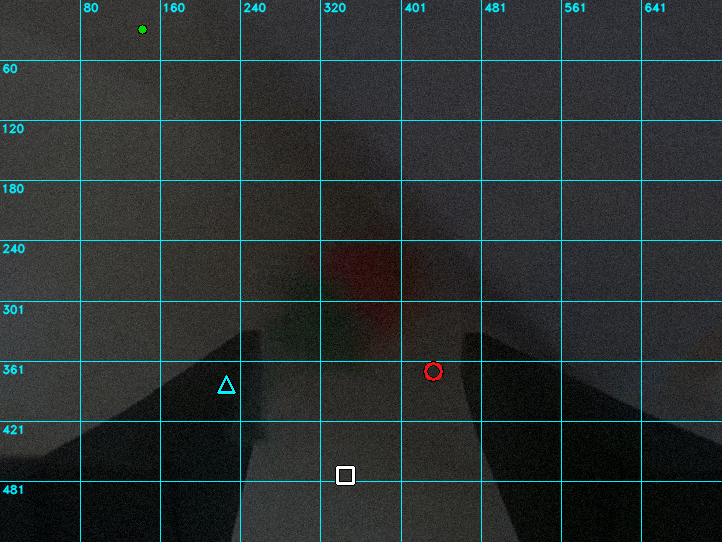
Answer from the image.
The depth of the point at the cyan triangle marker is 3 inches.
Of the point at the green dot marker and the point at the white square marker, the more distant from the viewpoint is the point at the white square marker.
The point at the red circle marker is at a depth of 5 inches.
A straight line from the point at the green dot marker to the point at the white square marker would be 5 inches long.
